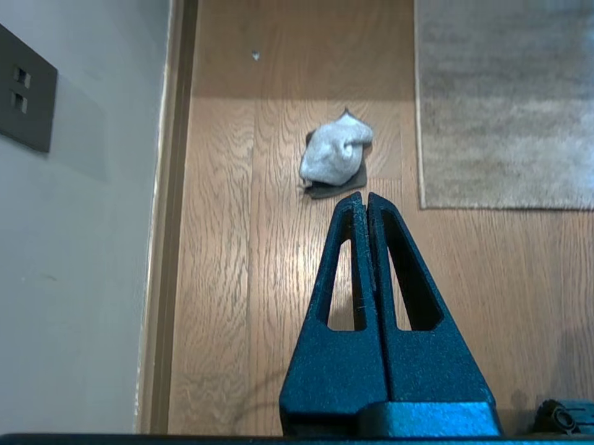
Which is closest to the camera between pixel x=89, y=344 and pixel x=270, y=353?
From the camera's viewpoint, the closer of pixel x=89, y=344 and pixel x=270, y=353 is pixel x=89, y=344.
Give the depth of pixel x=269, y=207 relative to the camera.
In camera coordinates, pixel x=269, y=207 has a depth of 684 millimeters.
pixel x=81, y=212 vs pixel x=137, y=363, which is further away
Between pixel x=81, y=212 and pixel x=137, y=363, the more distant from the lens is pixel x=137, y=363.
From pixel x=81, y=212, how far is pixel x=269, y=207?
The direct distance between pixel x=81, y=212 and pixel x=269, y=207 works out to 298 millimeters.
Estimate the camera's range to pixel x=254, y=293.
The distance between the lens and pixel x=254, y=293 is 662 millimeters.
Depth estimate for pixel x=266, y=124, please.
From where the picture was taken, pixel x=266, y=124 is about 708 millimeters away.
